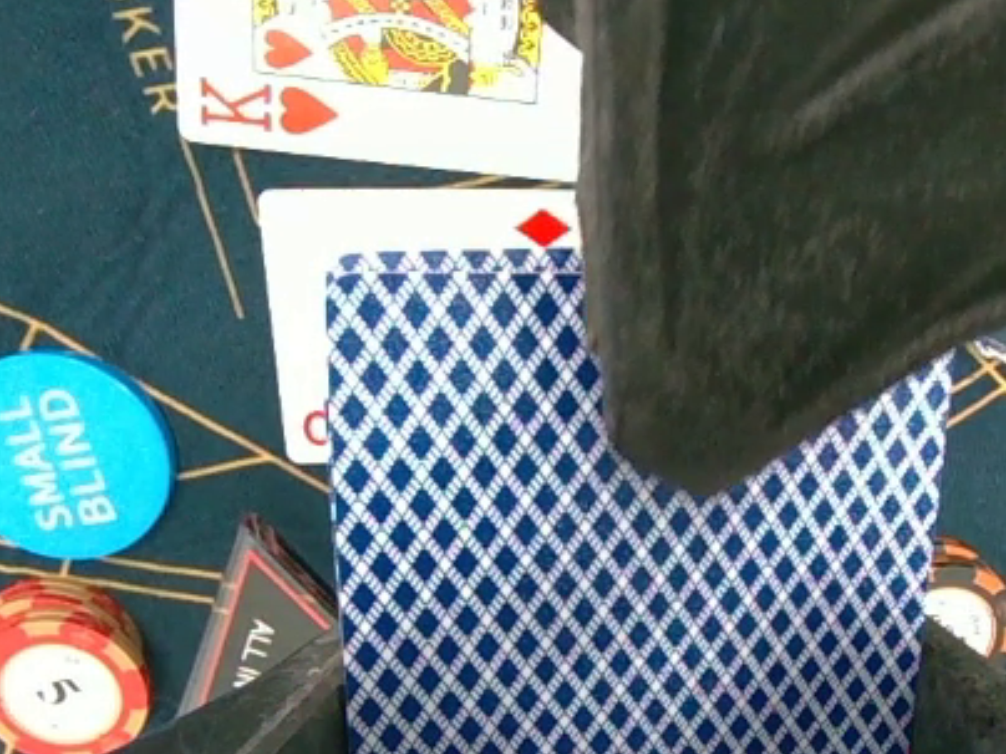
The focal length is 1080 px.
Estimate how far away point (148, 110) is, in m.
0.22
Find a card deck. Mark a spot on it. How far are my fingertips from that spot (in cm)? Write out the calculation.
Where the fingertips would meet: at (651, 614), depth ~ 14.9 cm
Card deck: at (628, 750), depth ~ 11.5 cm
Forward = object depth - fingertip depth = 11.5 - 14.9 = -3.4 cm
Right of the fingertips ~ -0.2 cm
Down from the fingertips ~ 1.1 cm
Distance = sqrt(forward**2 + right**2 + down**2) = sqrt((-3.4)**2 + (-0.2)**2 + 1.1**2) = 3.6 cm
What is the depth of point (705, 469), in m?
0.09
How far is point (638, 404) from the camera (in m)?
0.08
